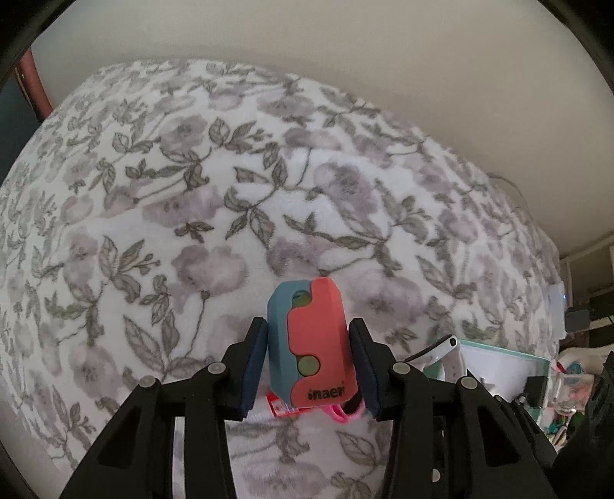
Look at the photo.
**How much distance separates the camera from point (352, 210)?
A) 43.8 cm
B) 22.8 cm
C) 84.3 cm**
B

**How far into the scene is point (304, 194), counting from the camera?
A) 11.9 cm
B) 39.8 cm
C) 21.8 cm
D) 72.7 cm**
C

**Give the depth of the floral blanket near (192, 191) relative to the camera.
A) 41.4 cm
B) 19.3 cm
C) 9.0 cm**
B

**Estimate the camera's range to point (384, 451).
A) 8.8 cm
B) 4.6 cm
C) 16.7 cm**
C

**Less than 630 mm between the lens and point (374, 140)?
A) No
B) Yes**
B

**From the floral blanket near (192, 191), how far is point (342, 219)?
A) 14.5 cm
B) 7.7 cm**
A

